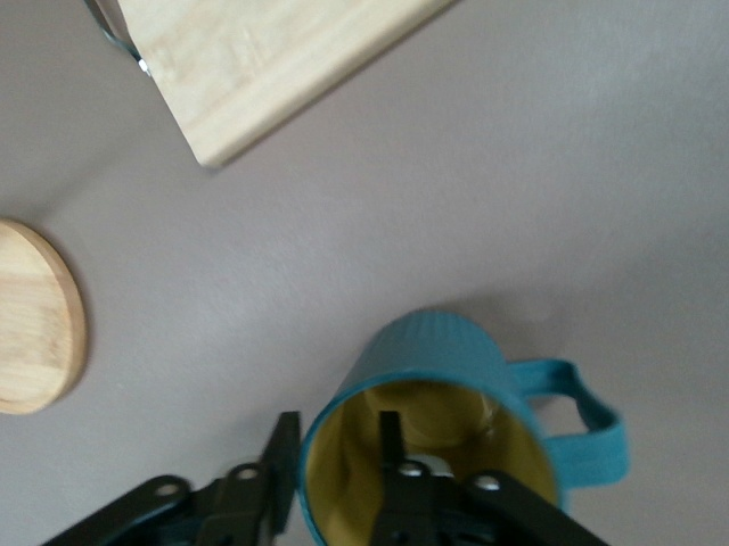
Operator: Estimate depth: the dark teal mug @ 439,439. Give it in mm. Just the number.
Robot: 230
Operator: Let me know the depth of point 124,198. Give it in mm. Just the number.
Robot: 278
Operator: Estimate the distance that separates the dark teal mug @ 439,439 and point 124,198. Give it in mm. Just the number.
Robot: 239
Operator: Pick the nearer of point 131,465 and point 428,476.
Robot: point 428,476
Operator: Give me the depth of point 40,176. Give it in mm. Just the number.
Robot: 294
Operator: How far away does point 463,497 sit from the point where this was shot (mm)? Just the number.
Robot: 110
Operator: Point 280,134 is how far from the camera (mm)? Just the number.
Robot: 241
Operator: How far away does point 293,337 sit from the point where this was shot (mm)? Just the number.
Robot: 261
